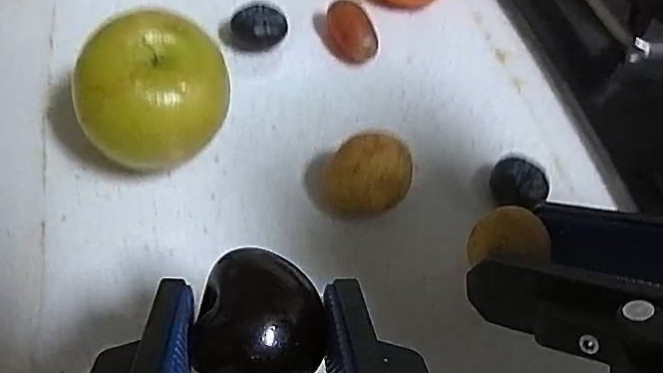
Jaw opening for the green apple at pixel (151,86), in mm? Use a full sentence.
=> The green apple at pixel (151,86) is approximately 46 mm in width.
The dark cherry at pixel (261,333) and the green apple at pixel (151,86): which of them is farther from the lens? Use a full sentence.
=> Between the dark cherry at pixel (261,333) and the green apple at pixel (151,86), the more distant from the lens is the green apple.
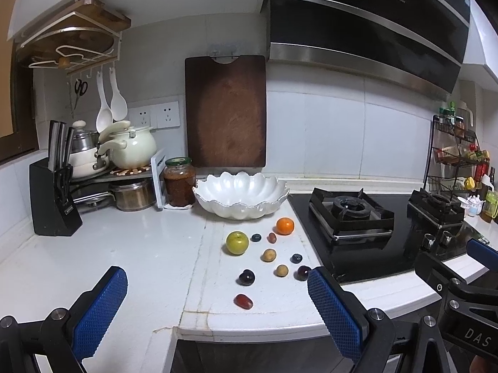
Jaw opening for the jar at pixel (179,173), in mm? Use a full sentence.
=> The jar at pixel (179,173) is approximately 94 mm in width.
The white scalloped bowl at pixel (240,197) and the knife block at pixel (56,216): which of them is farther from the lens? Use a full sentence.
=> Between the white scalloped bowl at pixel (240,197) and the knife block at pixel (56,216), the more distant from the lens is the white scalloped bowl.
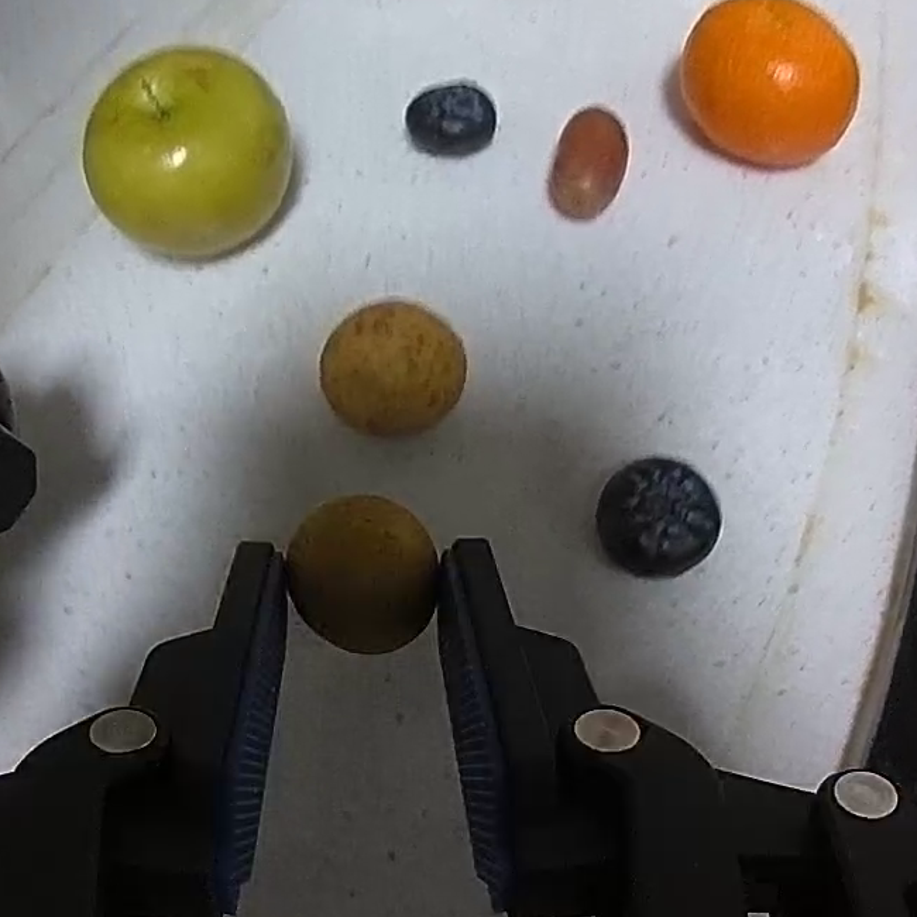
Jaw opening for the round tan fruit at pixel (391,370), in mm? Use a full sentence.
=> The round tan fruit at pixel (391,370) is approximately 27 mm in width.
